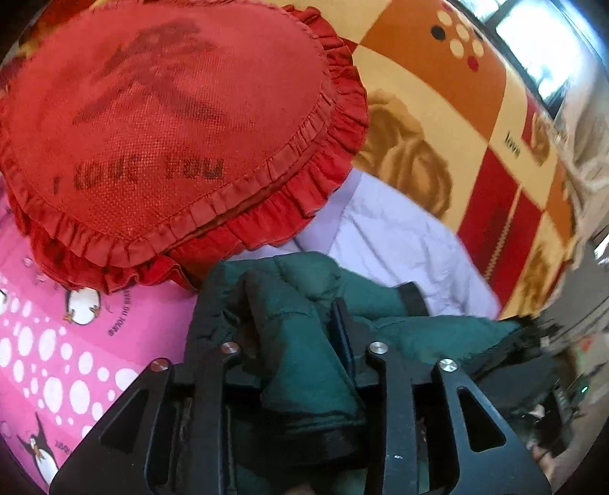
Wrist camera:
Question: Could you work out the distance between the point at x=155, y=225 and the point at x=209, y=66?
1: 0.21 metres
2: 0.13 metres
3: 0.08 metres
Answer: 2

Question: how far away is the point at x=155, y=225 from the camera in this shot
1: 0.28 metres
2: 0.13 metres
Answer: 2

Question: Need depth of the point at x=209, y=66 from the camera.
1: 0.13 metres
2: 0.19 metres
Answer: 1

Question: In this photo, does the point at x=140, y=293 lie less than 0.07 metres from the point the shot was taken from?
1: Yes
2: No
Answer: 2

Question: Any idea how far the point at x=140, y=293 is from the point at x=226, y=64?
1: 0.19 metres
2: 0.13 metres
Answer: 1

Question: which is nearer, the point at x=118, y=328 or the point at x=478, y=118
1: the point at x=118, y=328
2: the point at x=478, y=118
Answer: 1

Question: Next: the point at x=307, y=312 or the point at x=226, y=64, which is closer to the camera?
1: the point at x=307, y=312
2: the point at x=226, y=64
Answer: 1

Question: Based on this photo, what's the distance between the point at x=478, y=118 and the point at x=118, y=328?
1: 0.27 metres
2: 0.51 metres
Answer: 2

